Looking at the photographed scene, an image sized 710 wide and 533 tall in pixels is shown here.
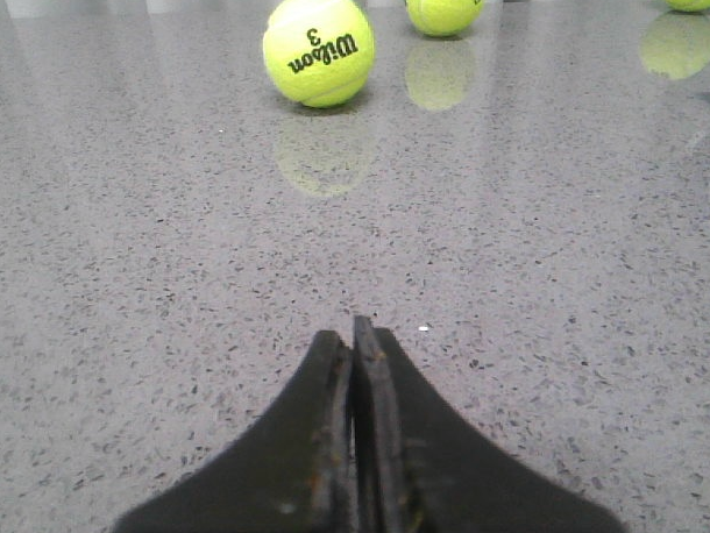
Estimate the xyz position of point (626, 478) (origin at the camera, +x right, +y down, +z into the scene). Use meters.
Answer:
(0.069, 0.054, 0.150)

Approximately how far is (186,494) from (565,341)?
0.153 meters

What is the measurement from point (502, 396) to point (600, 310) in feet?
0.183

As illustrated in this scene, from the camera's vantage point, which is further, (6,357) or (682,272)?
(682,272)

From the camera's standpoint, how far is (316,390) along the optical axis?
9.0cm

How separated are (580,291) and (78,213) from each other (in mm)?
219

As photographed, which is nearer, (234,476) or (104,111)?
(234,476)

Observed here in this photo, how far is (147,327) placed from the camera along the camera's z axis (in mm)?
200

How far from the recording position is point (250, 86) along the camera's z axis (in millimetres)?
400

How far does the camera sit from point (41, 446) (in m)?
0.163

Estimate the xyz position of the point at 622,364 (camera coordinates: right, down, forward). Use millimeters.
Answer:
(83, 30, 181)

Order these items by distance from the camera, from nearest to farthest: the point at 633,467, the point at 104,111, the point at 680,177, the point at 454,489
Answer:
the point at 454,489, the point at 633,467, the point at 680,177, the point at 104,111

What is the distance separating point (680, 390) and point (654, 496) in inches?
1.55

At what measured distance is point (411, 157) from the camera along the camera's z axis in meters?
0.302

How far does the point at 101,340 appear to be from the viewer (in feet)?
0.643

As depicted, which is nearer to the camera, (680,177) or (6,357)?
(6,357)

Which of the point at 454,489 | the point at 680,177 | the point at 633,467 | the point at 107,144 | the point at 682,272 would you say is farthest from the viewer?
the point at 107,144

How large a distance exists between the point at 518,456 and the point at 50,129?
32.7cm

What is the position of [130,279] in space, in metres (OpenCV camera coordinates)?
(-0.087, 0.005, 0.222)

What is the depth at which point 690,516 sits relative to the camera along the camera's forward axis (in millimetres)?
141

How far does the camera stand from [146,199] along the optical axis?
273mm

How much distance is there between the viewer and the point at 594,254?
227mm

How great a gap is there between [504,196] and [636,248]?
2.42 inches
